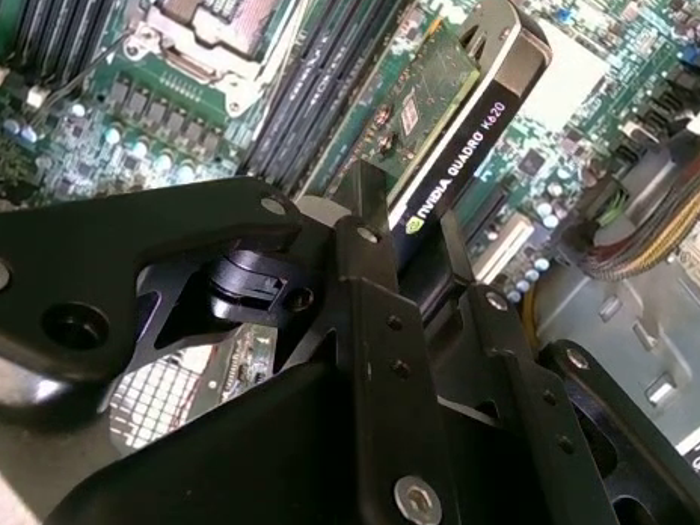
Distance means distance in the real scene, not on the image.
| spatial distance pixel column 88, row 524 to pixel column 507, row 285 | 329 mm |
| pixel column 88, row 524 vs pixel column 614, row 236 nearer | Pixel column 88, row 524 |
| pixel column 427, row 29 camera distance | 289 mm |
| measured depth of pixel column 291, row 272 | 108 mm |
